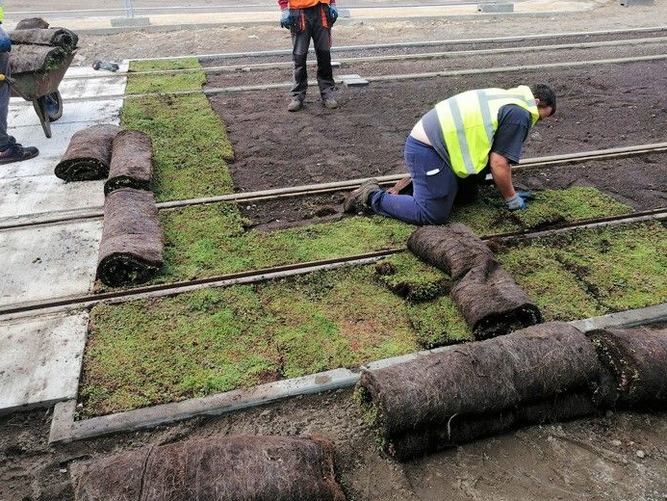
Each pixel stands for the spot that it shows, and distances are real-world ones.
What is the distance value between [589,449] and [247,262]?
3.01 metres

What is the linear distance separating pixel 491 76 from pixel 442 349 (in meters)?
7.88

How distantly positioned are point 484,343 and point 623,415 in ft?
3.16

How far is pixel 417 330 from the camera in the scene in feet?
14.3

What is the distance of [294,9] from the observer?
8.71 m

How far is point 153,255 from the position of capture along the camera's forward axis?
4.94 m

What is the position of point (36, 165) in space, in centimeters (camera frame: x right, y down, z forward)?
(-350, -100, 725)

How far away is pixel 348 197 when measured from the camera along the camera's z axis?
20.2 ft

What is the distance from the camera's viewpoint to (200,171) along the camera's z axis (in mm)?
6965

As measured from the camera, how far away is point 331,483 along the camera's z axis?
119 inches

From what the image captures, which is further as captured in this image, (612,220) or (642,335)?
(612,220)

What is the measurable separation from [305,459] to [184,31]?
46.4 feet

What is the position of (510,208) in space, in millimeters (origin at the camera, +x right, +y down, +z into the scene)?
(1719, -406, 5893)

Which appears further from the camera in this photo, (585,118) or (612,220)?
(585,118)

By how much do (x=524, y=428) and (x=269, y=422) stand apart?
1.51m

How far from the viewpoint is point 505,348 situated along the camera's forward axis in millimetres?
3577

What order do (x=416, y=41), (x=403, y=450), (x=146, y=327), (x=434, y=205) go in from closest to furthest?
1. (x=403, y=450)
2. (x=146, y=327)
3. (x=434, y=205)
4. (x=416, y=41)

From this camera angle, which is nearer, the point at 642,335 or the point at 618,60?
the point at 642,335

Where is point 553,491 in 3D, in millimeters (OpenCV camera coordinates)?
(1168, 1277, 3216)

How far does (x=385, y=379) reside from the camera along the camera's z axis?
3.36 metres

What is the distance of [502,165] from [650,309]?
5.71 feet

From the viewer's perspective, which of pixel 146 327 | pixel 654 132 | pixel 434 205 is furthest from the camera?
pixel 654 132

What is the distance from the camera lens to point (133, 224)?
5.19 meters
